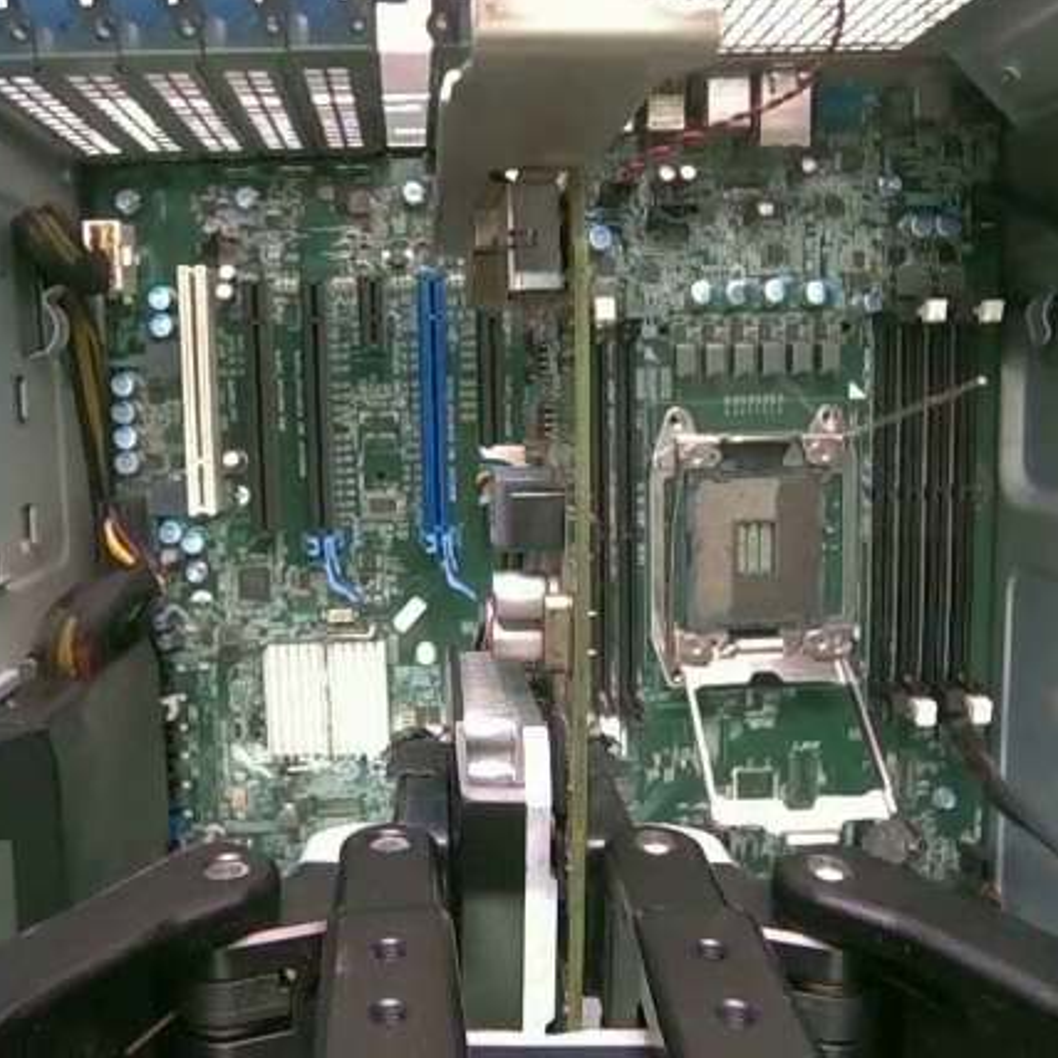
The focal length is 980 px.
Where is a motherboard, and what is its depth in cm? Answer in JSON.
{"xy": [350, 432], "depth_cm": 35.2}
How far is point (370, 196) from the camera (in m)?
0.346
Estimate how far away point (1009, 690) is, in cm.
35.8
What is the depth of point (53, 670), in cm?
28.8
